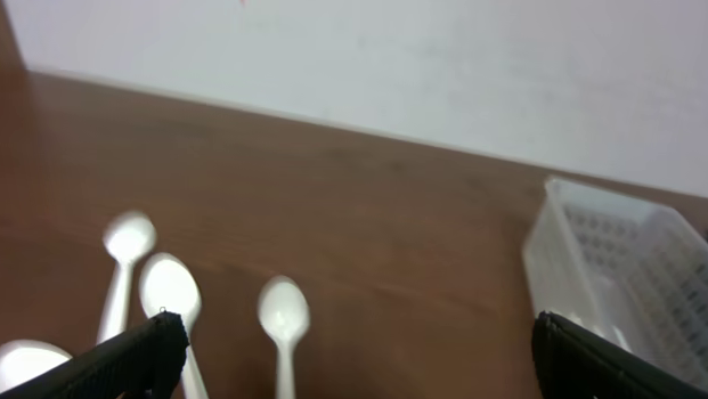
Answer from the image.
Which is nearest the camera out of the spot at (611,145) and the spot at (358,310)?
spot at (358,310)
Which is nearest the camera out of the spot at (35,71) and the spot at (604,282)?
spot at (604,282)
Estimate the distance between the camera and the spot at (412,29). Report lengths in inches.
20.6
depth of the spot at (517,13)
Report lengths in inches.
19.8
Along the viewing direction, how far away is the spot at (164,34), in inches?
22.0
how far apart the spot at (604,282) and the spot at (412,29)
Report lengths in inches.
15.7
So how far is the spot at (164,34) from the spot at (35,71), in inches?
9.2
